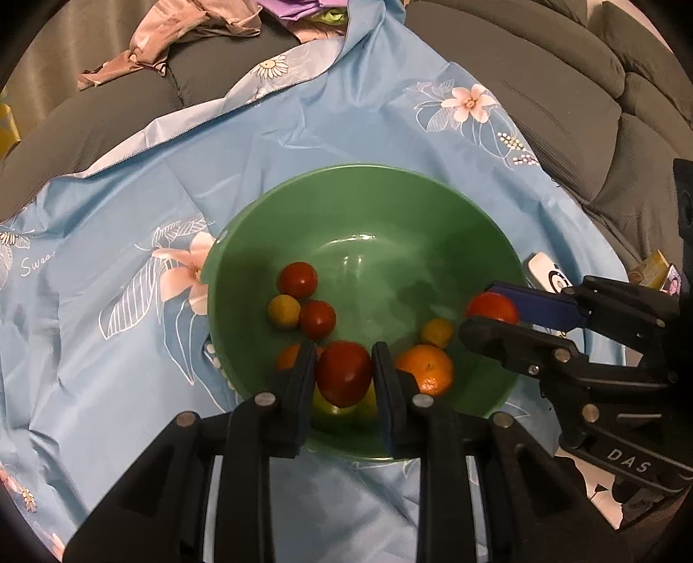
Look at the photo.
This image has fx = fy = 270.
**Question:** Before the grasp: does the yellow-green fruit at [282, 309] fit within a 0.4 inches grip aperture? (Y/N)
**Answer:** N

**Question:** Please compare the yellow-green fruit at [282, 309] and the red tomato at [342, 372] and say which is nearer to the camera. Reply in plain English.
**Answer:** Between the yellow-green fruit at [282, 309] and the red tomato at [342, 372], the one closer to the camera is the red tomato.

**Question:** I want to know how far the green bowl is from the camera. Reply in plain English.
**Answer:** Along the camera's viewing axis, the green bowl is 9.5 inches out.

